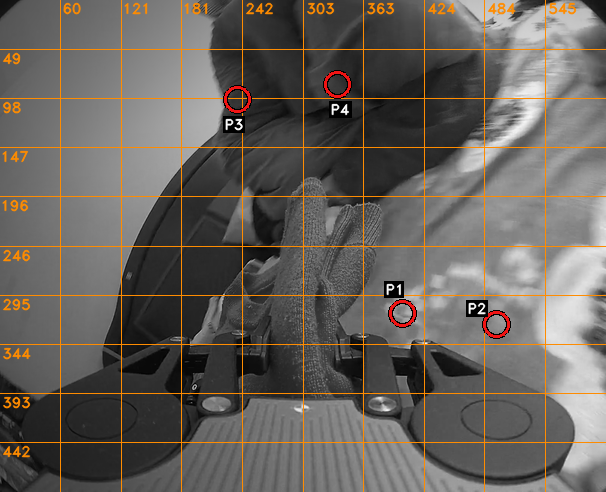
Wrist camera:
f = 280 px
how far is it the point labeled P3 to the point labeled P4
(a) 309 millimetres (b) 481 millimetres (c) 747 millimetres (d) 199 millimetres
a

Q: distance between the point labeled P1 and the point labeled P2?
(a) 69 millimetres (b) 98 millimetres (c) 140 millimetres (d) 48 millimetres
c

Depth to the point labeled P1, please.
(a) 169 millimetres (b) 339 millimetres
b

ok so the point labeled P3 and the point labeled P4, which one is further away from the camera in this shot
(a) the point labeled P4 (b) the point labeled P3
b

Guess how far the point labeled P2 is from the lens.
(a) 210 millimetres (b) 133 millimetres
a

